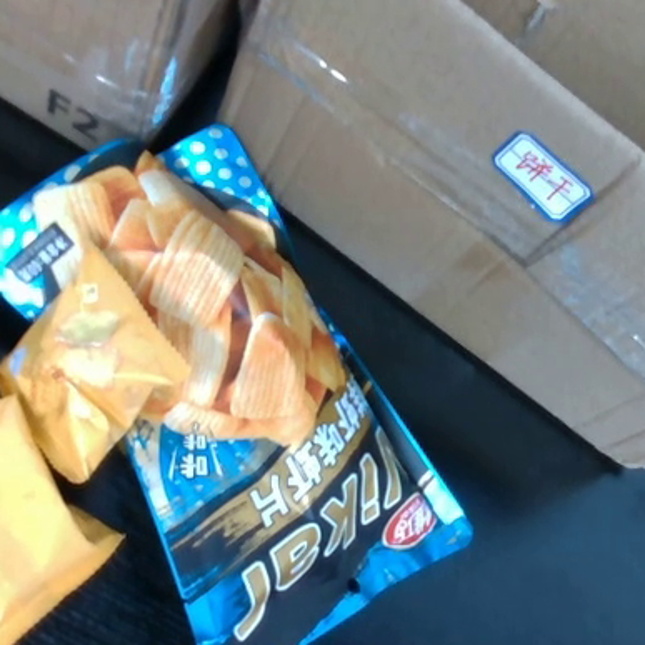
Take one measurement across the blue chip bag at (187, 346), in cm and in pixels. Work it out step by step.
Real size ≈ 22.8 cm
Edges: (75, 161), (349, 615)
Size in the image = sqrt((349 - 75)^2 + (615 - 161)^2) = 530 px
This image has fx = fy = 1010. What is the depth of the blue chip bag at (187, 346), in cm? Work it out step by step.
Depth = focal length * real size / size in the image = 1010 * 22.8 / 530 = 43.4 cm
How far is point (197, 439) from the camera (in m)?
0.44
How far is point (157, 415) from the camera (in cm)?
44.4
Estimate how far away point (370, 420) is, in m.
0.47
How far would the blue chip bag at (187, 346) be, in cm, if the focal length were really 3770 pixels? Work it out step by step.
Depth = focal length * real size / size in the image = 3770 * 22.8 / 530 = 162.2 cm
